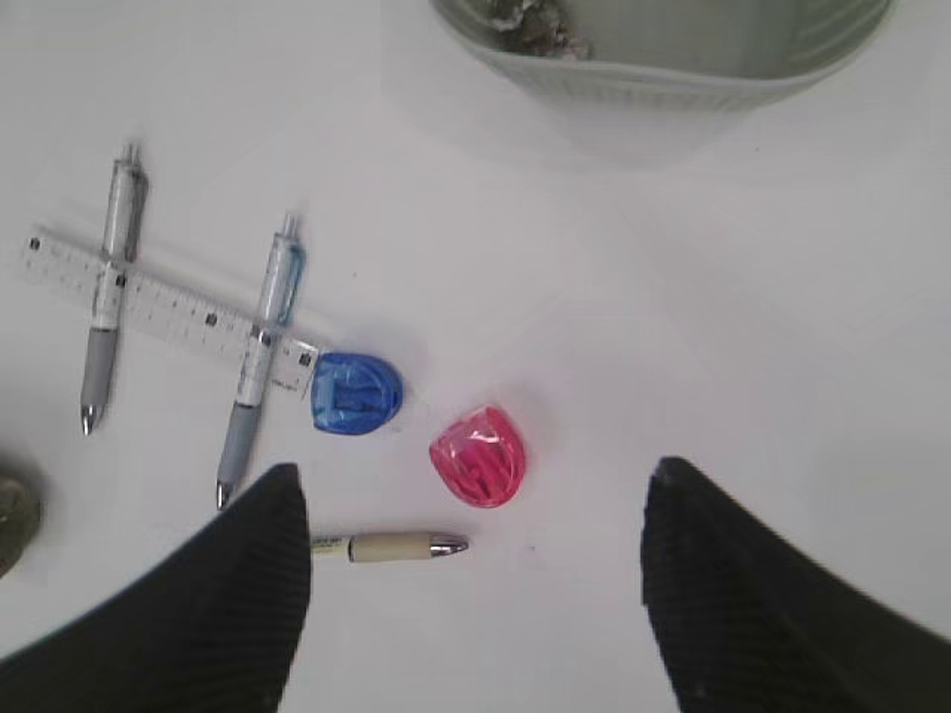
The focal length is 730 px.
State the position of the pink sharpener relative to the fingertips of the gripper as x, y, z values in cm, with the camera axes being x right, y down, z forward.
(0.1, 3.1, 20.1)
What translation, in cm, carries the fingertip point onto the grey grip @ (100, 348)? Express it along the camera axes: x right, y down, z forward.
(-18.5, -1.6, 24.1)
